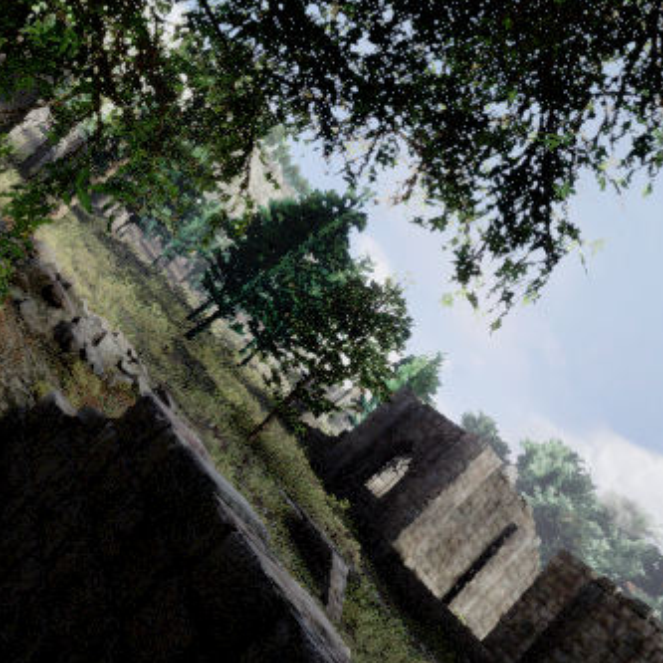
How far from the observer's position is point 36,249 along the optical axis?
43.4ft

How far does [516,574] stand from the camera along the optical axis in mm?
33725

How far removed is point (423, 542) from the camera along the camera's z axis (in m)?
29.1

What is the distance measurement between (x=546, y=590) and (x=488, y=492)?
6283 millimetres

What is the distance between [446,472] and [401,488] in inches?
87.4

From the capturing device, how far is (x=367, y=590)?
19499 millimetres

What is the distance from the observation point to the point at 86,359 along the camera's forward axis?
1239 centimetres

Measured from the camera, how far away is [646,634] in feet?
74.6

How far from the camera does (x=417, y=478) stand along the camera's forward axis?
2968cm

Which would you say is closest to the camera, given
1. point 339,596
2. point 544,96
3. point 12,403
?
point 544,96

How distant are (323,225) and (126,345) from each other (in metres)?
17.7

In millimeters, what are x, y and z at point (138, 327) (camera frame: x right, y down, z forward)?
(-6263, -140, 19993)

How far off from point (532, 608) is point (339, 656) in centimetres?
2300

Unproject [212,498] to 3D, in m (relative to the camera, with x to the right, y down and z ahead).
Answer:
(-0.84, 1.11, 4.45)

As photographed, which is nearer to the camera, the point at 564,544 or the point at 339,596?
the point at 339,596

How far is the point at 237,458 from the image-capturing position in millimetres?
17647

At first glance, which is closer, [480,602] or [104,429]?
[104,429]

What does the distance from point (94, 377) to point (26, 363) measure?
111 inches

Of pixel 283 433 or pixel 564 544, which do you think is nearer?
pixel 283 433

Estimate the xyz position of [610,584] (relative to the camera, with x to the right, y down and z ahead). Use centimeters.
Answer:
(882, 802, 2415)

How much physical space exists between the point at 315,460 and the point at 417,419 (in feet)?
18.0

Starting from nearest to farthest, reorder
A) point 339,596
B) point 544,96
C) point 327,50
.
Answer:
point 544,96 < point 327,50 < point 339,596

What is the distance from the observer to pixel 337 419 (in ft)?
228
